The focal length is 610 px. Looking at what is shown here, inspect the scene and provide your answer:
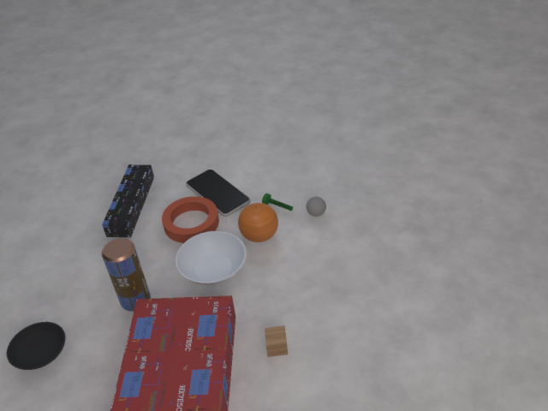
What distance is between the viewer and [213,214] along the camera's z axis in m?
1.211

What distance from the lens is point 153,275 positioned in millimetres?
1136

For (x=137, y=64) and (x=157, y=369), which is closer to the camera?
(x=157, y=369)

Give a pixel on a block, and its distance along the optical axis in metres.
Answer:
(276, 341), 0.969 metres

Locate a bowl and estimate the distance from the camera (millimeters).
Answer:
(211, 258), 1152 millimeters

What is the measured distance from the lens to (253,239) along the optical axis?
114.8 cm

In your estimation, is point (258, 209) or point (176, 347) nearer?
point (176, 347)

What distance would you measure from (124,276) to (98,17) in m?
1.223

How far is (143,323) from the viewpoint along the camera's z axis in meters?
0.984

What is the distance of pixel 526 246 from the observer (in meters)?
1.120

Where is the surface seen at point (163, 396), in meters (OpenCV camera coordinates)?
(-0.158, 0.273, 0.885)

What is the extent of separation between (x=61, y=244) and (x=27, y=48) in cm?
87.5

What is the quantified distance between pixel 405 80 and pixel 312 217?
564 mm

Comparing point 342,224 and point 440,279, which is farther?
point 342,224

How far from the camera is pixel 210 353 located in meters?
0.932

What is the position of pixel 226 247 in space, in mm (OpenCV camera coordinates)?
(-89, 80, 1156)

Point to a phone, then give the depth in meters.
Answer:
[218, 192], 1.283 meters

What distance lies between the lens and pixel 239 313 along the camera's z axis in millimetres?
1056

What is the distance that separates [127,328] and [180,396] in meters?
0.215

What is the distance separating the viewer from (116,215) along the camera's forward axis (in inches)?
47.68
